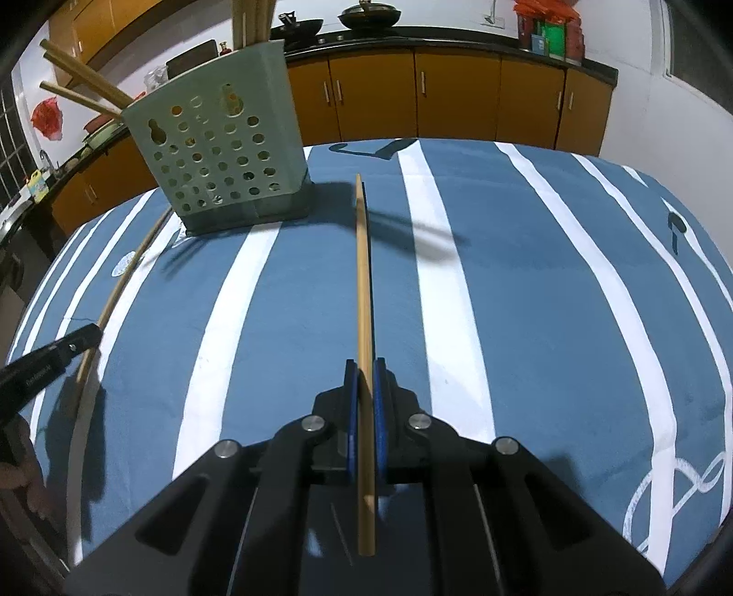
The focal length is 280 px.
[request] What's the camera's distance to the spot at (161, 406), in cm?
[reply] Estimated at 12.5 centimetres.
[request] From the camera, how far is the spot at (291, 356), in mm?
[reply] About 141 millimetres from the camera.
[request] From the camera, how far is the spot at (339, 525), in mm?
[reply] Around 88 millimetres.
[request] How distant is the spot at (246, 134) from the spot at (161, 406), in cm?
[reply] Approximately 18.3 centimetres.
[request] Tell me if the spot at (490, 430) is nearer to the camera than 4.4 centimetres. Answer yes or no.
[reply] no
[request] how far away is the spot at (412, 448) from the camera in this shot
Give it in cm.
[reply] Looks like 7.1 centimetres.
